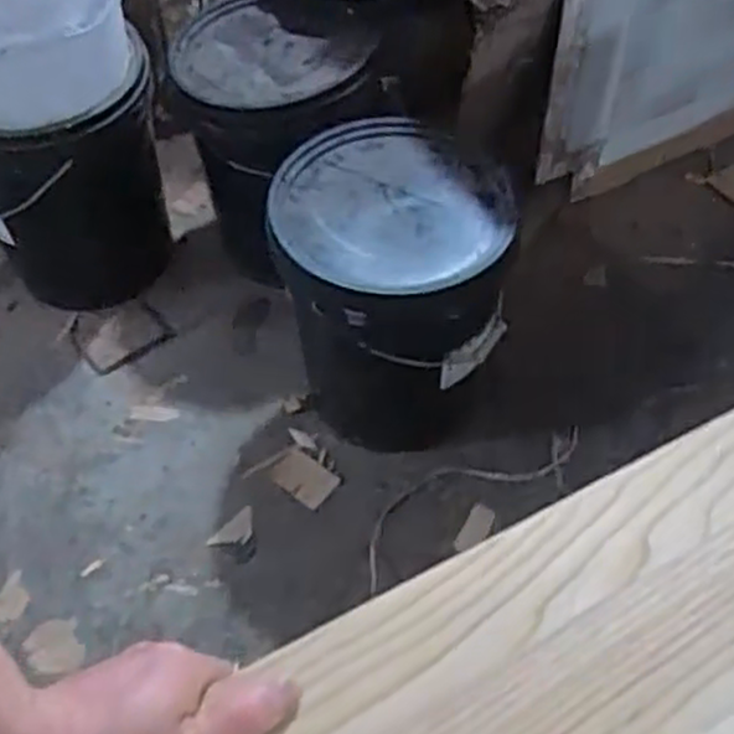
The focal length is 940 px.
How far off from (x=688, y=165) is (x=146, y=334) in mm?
1038

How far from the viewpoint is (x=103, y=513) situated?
1.42m

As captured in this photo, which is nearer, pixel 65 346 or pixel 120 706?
pixel 120 706

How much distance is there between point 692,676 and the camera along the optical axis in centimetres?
49.6

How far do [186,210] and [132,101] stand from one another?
0.40m

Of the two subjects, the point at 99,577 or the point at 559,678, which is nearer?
the point at 559,678

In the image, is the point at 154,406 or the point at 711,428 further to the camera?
the point at 154,406

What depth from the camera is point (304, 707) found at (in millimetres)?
494

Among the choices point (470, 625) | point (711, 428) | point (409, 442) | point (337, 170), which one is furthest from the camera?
point (409, 442)

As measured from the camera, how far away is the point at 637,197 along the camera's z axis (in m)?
1.65

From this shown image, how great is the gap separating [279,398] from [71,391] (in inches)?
13.04

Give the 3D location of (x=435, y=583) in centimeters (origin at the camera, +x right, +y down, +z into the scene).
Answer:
(3.9, 11.8, 53.1)

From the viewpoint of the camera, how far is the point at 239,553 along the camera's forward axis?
4.410 feet

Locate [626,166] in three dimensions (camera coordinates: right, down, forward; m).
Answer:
(0.467, -0.362, 1.646)

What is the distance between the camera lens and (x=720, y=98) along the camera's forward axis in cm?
160.6

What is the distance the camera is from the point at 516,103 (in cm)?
155.8

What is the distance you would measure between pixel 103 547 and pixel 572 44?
1019 millimetres

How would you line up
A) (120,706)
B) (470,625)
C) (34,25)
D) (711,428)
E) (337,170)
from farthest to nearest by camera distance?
(337,170) > (34,25) > (711,428) > (470,625) > (120,706)

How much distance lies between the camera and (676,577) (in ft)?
1.73

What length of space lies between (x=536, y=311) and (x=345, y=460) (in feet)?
1.39

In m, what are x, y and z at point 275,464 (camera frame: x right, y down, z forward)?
(-0.135, 0.141, 1.426)

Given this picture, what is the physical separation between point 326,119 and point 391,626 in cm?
90.0

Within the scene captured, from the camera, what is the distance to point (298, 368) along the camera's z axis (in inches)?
59.81
